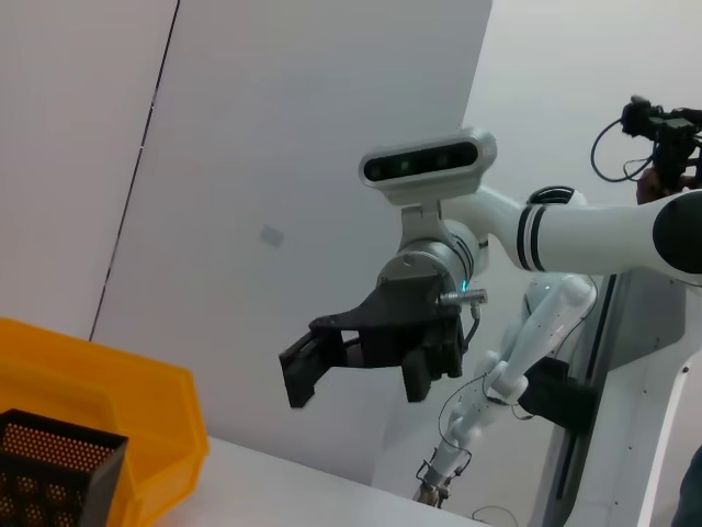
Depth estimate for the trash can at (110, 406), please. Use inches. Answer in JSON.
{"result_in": 17.4}
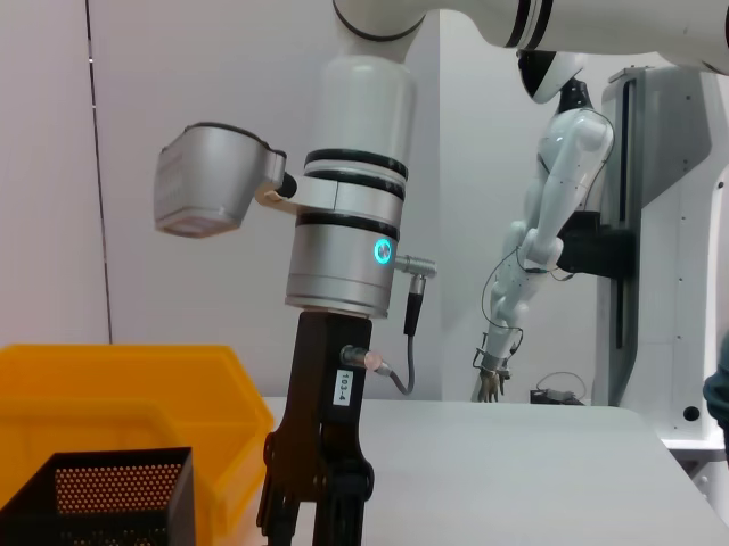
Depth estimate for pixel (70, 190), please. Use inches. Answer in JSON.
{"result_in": 29.8}
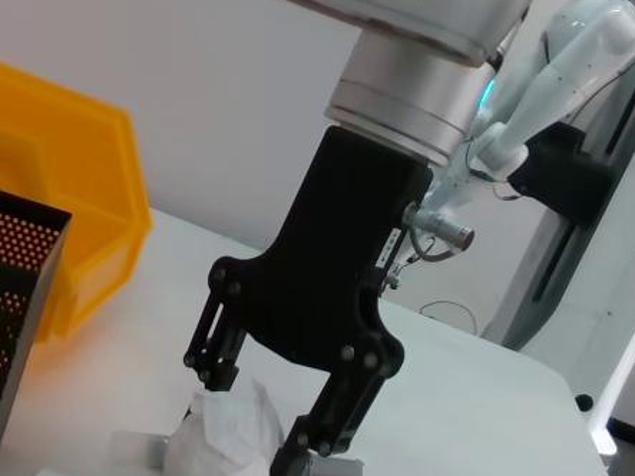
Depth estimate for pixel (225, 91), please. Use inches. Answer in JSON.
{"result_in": 30.5}
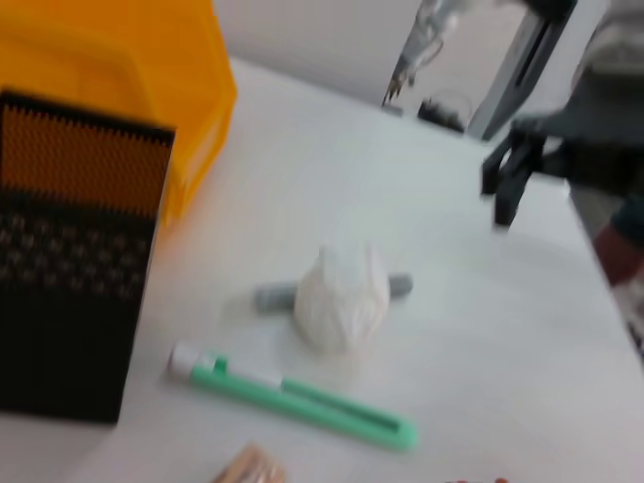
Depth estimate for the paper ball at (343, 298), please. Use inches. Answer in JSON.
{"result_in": 12.5}
